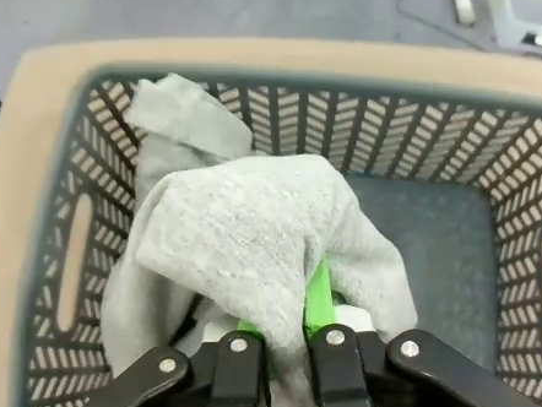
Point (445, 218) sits 33.0cm from the camera.
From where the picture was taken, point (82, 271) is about 26.3cm away.
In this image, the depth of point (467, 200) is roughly 33.3cm.
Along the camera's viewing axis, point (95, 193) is 27.4cm out.
